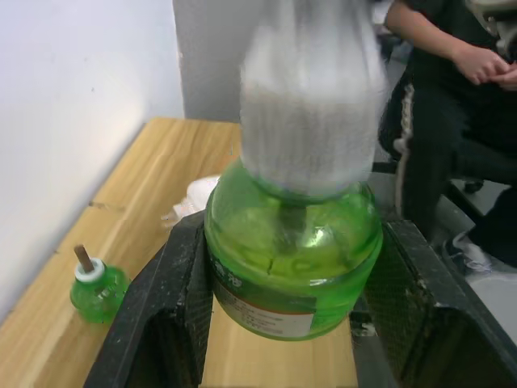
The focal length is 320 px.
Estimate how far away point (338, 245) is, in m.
0.065
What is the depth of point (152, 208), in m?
0.385
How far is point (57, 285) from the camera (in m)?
0.302
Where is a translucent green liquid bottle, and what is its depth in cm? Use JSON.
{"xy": [293, 260], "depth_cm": 6.3}
